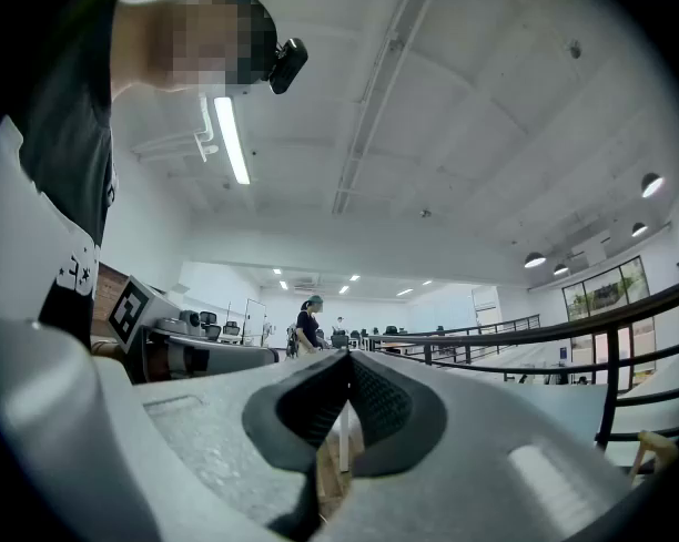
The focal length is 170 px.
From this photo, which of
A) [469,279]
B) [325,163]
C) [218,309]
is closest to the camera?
[325,163]

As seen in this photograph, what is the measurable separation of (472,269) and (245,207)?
599.7 cm

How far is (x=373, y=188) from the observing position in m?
3.158

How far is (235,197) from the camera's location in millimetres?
3045

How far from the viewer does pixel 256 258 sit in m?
3.089

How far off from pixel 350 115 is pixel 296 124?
0.772 m

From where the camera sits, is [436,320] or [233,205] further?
[436,320]

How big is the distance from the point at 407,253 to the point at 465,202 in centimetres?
196.9

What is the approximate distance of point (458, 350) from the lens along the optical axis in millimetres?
4310

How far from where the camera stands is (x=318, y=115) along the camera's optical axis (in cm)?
179.1

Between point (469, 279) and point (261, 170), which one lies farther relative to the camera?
point (469, 279)

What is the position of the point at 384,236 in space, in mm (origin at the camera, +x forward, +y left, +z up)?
(3689, -1018, 783)

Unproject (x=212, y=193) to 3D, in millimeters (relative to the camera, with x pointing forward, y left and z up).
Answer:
(2843, 2642, 1593)

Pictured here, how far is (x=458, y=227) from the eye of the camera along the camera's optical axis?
4.167m

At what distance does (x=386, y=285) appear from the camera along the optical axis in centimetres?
616.1

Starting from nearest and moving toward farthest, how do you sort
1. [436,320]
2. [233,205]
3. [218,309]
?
[233,205] < [218,309] < [436,320]

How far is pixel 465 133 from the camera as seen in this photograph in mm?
1866

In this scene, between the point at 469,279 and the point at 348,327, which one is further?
the point at 348,327

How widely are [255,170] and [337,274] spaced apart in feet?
8.183

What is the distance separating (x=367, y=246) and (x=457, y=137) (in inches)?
105.16

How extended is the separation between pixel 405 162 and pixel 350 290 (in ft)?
16.209

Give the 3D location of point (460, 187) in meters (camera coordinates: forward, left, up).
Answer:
(2.950, -2.648, 1.827)

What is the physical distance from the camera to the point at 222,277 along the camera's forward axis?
5078 millimetres
